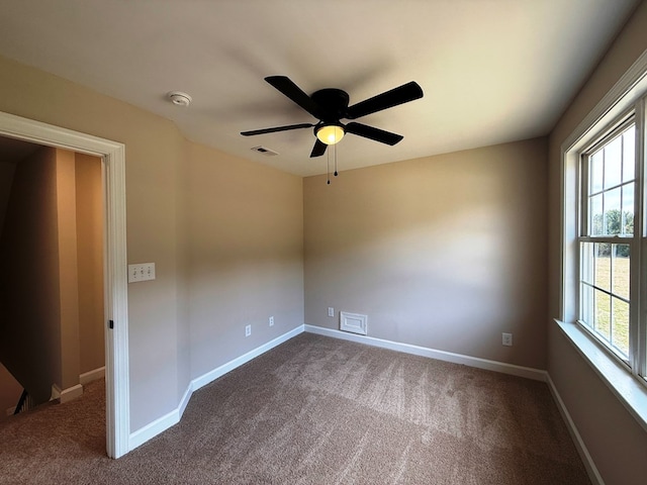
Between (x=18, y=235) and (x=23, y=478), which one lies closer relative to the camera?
(x=23, y=478)

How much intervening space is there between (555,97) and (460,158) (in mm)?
1132

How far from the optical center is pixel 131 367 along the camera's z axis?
1.83 metres

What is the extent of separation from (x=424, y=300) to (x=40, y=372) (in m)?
4.43

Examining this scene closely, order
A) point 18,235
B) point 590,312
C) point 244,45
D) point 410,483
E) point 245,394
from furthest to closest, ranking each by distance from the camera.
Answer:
point 18,235 > point 245,394 > point 590,312 > point 410,483 > point 244,45

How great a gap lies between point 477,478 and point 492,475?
0.10 metres

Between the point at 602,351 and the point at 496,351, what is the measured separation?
4.26ft

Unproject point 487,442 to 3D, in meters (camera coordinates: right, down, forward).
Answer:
(1.16, 1.40, 1.85)

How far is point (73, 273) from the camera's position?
2.50 meters

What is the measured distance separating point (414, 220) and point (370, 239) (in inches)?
24.8

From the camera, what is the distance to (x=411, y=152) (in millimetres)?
2986

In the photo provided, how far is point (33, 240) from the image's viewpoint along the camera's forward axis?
2.90 meters

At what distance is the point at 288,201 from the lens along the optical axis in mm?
3822

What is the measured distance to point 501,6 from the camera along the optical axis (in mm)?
1091

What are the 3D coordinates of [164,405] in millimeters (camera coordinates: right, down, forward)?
(-1226, 1257, 2020)

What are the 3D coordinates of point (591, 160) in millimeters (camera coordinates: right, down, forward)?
(1959, -601, 1915)

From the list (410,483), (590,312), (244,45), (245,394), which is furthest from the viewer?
(245,394)

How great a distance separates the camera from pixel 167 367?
2.05m

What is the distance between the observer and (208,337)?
2.70 metres

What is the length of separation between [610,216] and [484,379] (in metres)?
1.86

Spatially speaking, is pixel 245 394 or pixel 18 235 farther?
pixel 18 235

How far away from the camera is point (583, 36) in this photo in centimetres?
126

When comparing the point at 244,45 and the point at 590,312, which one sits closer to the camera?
the point at 244,45
